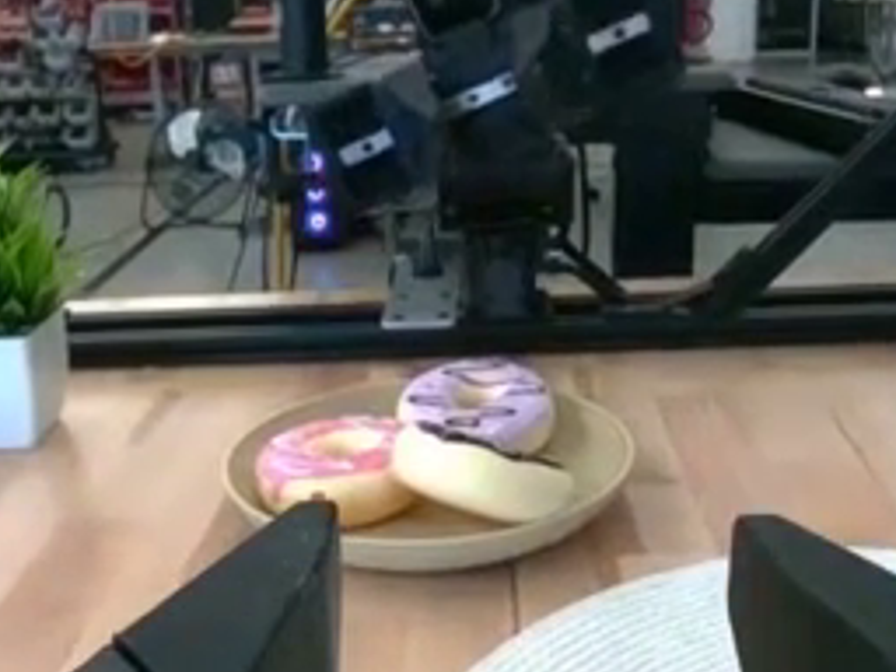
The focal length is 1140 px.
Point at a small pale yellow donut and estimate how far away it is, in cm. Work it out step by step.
Position in the image: (488, 484)
Endpoints: (393, 452), (564, 504)
Span in pixels = sqrt((564 - 393)**2 + (504 - 452)**2) = 179 px
True span ~ 7.6 cm
Depth = focal length * true span / span in pixels = 1140 * 7.6 / 179 = 48.4 cm
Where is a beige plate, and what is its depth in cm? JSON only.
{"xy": [432, 540], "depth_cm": 44.9}
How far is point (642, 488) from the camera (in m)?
0.534
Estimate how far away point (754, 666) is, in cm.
10.0
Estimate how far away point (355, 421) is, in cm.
54.4
